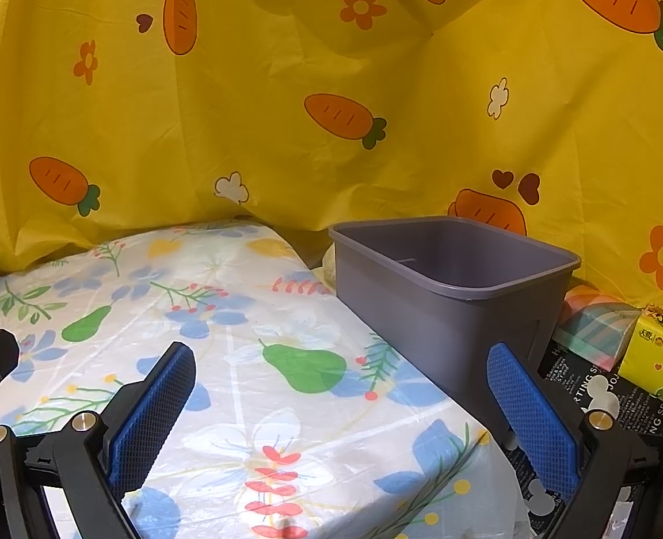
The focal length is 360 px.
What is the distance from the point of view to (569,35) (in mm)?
324

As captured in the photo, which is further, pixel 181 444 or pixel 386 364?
pixel 386 364

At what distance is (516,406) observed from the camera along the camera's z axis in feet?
0.27

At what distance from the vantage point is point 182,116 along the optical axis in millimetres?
468

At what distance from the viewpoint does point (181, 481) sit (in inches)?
7.72

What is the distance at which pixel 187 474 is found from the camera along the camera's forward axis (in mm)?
202

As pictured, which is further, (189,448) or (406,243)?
(406,243)

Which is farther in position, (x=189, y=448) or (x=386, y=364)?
(x=386, y=364)

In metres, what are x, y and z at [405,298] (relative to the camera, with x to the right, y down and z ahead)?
(0.063, 0.025, 0.297)

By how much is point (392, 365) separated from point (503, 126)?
1.341 feet

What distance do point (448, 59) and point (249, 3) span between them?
386 millimetres

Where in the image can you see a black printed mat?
[646, 425]

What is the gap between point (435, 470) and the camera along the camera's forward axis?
20.5 centimetres

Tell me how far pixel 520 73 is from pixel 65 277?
2.608 feet

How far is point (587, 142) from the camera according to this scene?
37.1 cm

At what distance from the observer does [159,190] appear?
1.779ft

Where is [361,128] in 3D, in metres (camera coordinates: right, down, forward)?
(0.057, -0.270, 0.643)

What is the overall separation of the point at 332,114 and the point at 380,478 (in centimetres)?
59.9
